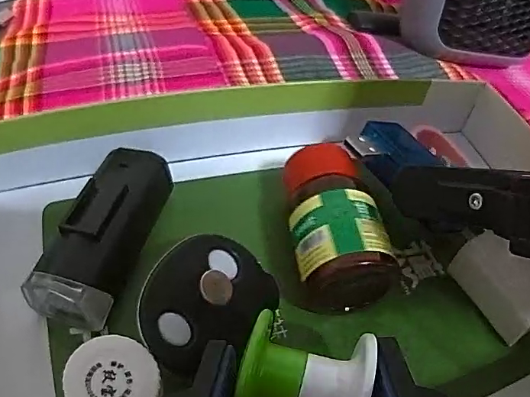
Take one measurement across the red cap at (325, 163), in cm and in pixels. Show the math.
Physical size ≈ 2.5 cm
Edge pixels: (282, 175), (351, 156)
Apparent size = sqrt((351 - 282)^2 + (175 - 156)^2) = 72 px
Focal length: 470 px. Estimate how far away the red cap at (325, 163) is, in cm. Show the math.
Distance from the camera = focal length * physical size / apparent size = 470 * 2.5 / 72 = 16.3 cm
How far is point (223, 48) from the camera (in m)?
0.25
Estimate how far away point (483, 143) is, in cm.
22.9
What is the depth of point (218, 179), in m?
0.19
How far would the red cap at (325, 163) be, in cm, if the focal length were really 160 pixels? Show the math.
Distance from the camera = focal length * physical size / apparent size = 160 * 2.5 / 72 = 5.6 cm
